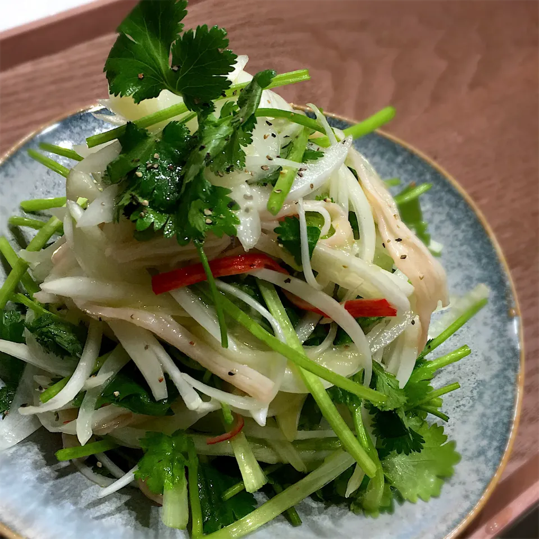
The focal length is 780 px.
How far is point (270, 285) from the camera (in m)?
0.232
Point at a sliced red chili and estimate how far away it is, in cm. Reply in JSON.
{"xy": [215, 268], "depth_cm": 22.3}
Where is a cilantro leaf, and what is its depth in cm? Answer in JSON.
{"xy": [136, 393], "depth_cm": 23.1}
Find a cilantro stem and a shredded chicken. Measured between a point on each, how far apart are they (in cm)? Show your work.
Cilantro stem: pixel (183, 109), depth ≈ 22.6 cm
Shredded chicken: pixel (403, 247), depth ≈ 24.7 cm
Difference across the image ≈ 7.8 cm
Depth difference = 24.7 - 22.6 = 2.1 cm
Total distance = √(difference across the image² + depth difference²) = √(7.8² + 2.1²) = 8.1 cm
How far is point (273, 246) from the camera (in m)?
0.229
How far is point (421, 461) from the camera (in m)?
0.258
